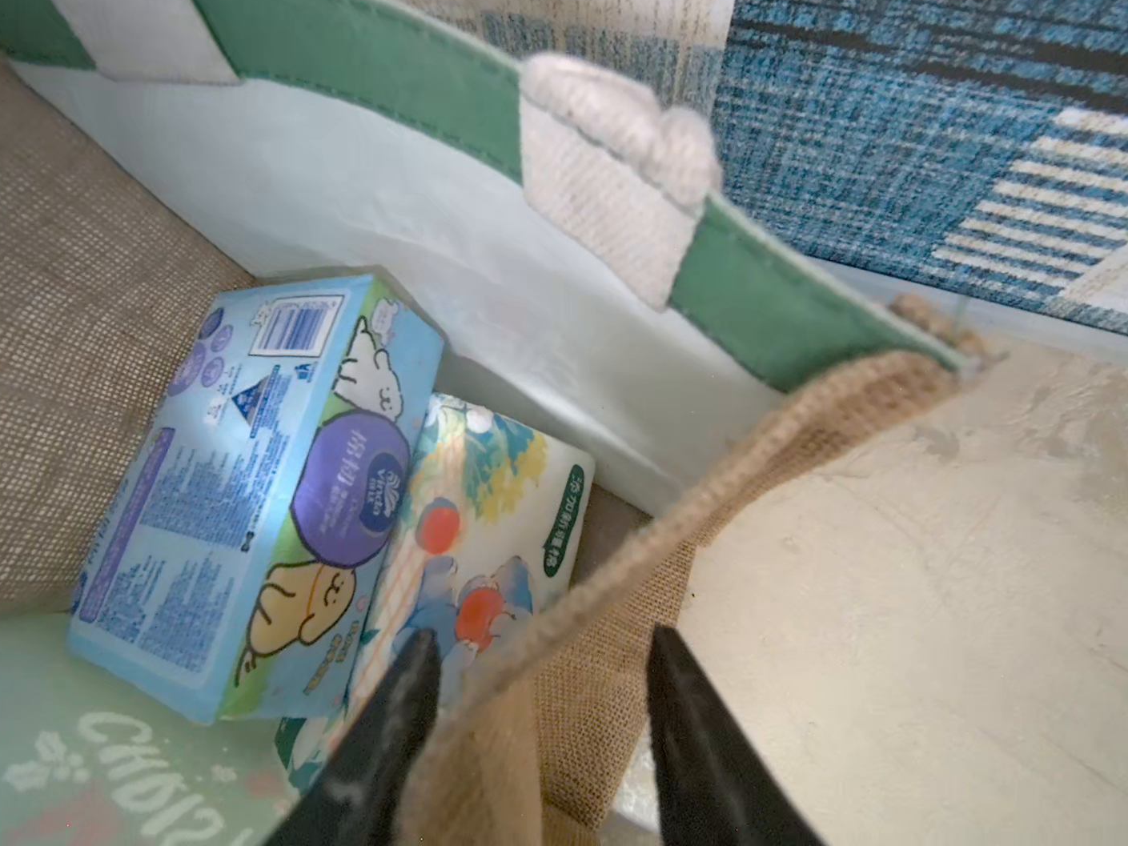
**Question:** Would the light blue pack be narrow enough to fit between fingers spread 15 centimeters apart?
A) No
B) Yes
**Answer:** B

**Question:** What 3D move in camera directions (left/right, up/down, forward/back) takes the bag seen at 106,123 to the position of the light blue pack seen at 234,557?
A) right 3.3 centimeters / up 12.9 centimeters / forward 1.2 centimeters
B) left 3.3 centimeters / down 12.9 centimeters / forward 1.2 centimeters
C) left 3.3 centimeters / up 12.9 centimeters / forward 1.2 centimeters
D) right 3.3 centimeters / down 12.9 centimeters / forward 1.2 centimeters
**Answer:** D

